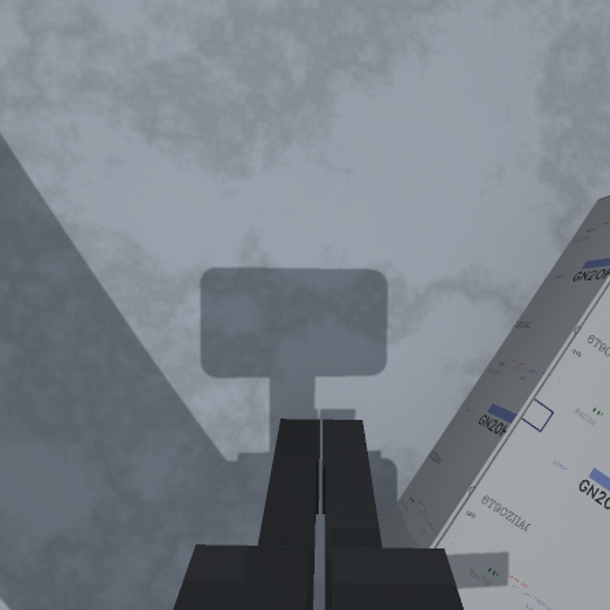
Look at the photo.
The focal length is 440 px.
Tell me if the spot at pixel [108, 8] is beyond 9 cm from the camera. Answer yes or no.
Yes
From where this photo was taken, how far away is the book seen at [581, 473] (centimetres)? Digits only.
11.7
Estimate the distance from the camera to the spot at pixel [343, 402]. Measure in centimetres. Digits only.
14.3
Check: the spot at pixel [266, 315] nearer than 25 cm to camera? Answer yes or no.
Yes
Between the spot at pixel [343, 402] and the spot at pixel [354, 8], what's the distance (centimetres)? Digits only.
12.7
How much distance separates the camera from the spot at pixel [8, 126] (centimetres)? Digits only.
13.6
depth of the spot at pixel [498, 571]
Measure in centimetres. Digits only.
11.5
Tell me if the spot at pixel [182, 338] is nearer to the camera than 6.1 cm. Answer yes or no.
No
